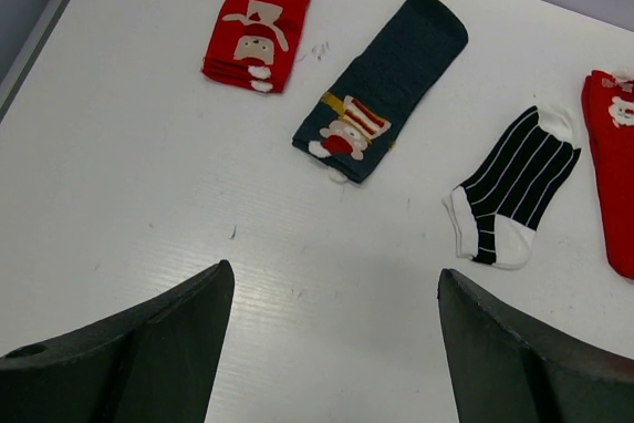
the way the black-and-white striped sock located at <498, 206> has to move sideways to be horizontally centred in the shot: left.
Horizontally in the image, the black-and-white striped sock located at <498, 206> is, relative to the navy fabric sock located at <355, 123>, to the right.
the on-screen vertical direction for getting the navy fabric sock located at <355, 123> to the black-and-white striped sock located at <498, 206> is down
